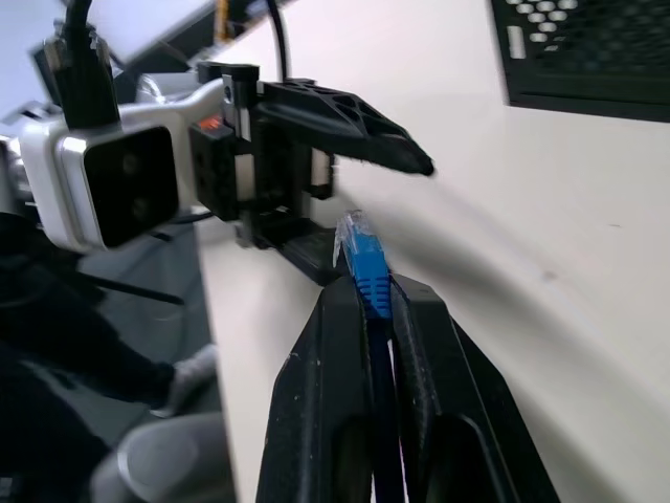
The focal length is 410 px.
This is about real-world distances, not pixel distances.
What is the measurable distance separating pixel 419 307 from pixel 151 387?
1120 millimetres

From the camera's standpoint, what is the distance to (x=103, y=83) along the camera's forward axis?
0.141 meters

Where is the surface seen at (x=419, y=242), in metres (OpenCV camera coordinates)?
(0.047, -0.005, 0.218)

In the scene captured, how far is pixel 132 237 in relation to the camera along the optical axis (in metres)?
0.156

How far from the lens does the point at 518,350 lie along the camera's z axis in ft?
0.539

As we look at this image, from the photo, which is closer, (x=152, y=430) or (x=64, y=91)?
(x=64, y=91)

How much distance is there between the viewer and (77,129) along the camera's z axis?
140 mm

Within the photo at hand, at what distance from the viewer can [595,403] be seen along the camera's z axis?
142 mm

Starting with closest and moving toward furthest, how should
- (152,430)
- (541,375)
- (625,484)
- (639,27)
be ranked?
1. (625,484)
2. (541,375)
3. (639,27)
4. (152,430)

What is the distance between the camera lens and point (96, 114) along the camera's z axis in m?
0.142

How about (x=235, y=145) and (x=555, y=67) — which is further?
(x=555, y=67)

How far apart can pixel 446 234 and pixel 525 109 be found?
0.100 m

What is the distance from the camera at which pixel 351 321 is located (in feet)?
0.240

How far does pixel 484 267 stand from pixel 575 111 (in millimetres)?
115

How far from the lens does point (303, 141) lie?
0.144 meters

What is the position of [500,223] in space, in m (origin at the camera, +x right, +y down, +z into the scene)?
(0.084, -0.014, 0.203)

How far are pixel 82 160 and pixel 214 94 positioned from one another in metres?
0.061

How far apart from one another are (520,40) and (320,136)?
0.156 meters

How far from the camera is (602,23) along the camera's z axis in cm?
18.8

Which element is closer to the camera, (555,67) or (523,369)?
(523,369)

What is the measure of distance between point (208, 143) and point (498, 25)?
172mm

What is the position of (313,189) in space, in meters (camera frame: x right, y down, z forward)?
(-0.008, -0.028, 0.186)

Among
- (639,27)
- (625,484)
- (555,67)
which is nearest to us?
(625,484)
